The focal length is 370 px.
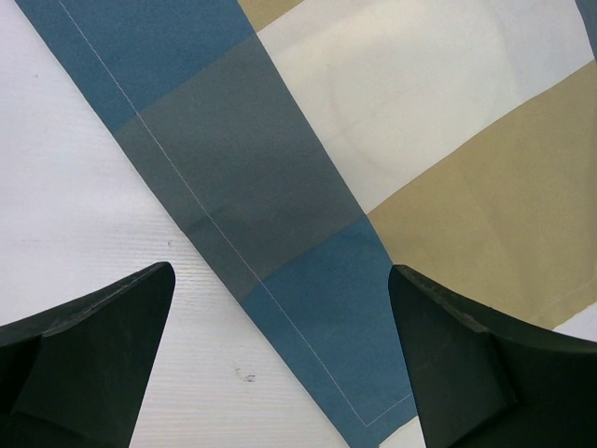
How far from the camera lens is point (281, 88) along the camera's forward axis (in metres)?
0.235

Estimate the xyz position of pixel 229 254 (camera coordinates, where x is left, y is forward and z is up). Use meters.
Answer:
(0.045, 0.253, -0.017)

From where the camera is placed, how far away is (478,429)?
0.079 m

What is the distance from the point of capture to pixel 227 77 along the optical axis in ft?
0.754

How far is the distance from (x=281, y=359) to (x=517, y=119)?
0.810ft

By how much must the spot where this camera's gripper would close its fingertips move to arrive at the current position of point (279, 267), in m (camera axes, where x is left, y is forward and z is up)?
(0.005, 0.110, -0.009)

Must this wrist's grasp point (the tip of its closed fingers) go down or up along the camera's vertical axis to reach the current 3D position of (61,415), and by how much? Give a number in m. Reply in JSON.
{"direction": "down", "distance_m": 0.024}

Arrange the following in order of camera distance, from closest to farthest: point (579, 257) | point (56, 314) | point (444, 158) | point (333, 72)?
point (56, 314) → point (333, 72) → point (444, 158) → point (579, 257)

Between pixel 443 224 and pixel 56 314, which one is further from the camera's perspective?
pixel 443 224

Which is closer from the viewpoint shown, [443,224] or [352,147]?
[352,147]

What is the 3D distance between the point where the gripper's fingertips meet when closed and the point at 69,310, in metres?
0.077

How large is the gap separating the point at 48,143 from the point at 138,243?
82mm

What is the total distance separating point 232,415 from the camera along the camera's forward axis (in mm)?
281

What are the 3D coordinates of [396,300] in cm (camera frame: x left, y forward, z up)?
(-3.9, 13.8, -2.6)

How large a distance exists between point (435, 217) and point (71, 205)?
0.820ft

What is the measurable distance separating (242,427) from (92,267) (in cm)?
16.6

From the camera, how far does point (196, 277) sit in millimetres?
254

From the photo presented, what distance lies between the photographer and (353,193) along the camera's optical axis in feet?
0.837

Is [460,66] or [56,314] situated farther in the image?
[460,66]

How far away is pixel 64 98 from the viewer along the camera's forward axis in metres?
0.221

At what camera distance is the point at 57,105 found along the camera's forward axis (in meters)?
0.221

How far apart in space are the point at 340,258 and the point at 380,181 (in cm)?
6.1

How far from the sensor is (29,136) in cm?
22.3

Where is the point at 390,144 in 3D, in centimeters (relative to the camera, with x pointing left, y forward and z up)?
(-6.6, 25.1, 5.9)

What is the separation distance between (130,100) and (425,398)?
226 mm

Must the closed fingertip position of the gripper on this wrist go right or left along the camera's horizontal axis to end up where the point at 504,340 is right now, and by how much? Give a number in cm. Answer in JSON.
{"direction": "right", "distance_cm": 4.7}

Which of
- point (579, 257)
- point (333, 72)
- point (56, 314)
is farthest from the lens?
point (579, 257)
